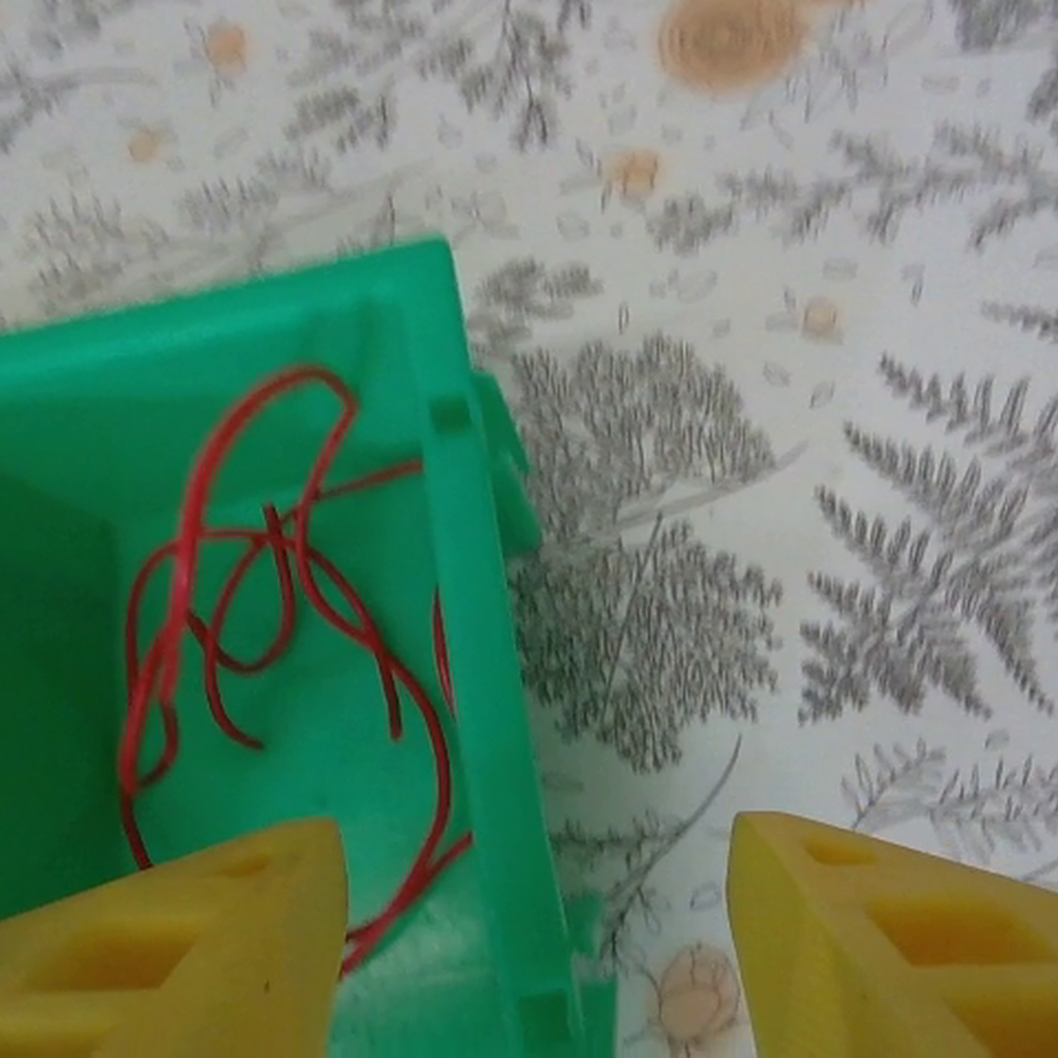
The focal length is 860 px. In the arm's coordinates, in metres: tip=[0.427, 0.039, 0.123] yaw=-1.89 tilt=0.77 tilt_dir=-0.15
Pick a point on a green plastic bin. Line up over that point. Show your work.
Green plastic bin: pixel (3, 479)
Where the gripper would land: (569, 846)
Offset right in the picture ≈ -0.121 m
Offset up in the picture ≈ 0.074 m
Picture right, in the arm's axes = (cos(yaw), sin(yaw)) = (cos(-1.89), sin(-1.89)) = (-0.314, -0.949)
Picture up, in the arm's axes = (-sin(yaw), cos(yaw)) = (0.949, -0.314)
Move = offset right × picture right + offset up × picture up = -0.121 × (-0.314, -0.949) + 0.074 × (0.949, -0.314) = (0.108, 0.092) m
Goal = tip + move = (0.427, 0.039) + (0.108, 0.092) = (0.535, 0.131) m
Distance to move = √(0.108² + 0.092²) = 0.142 m
Lined up before the move (within 0.02 m)? 0.142 ≥ 0.02, so no
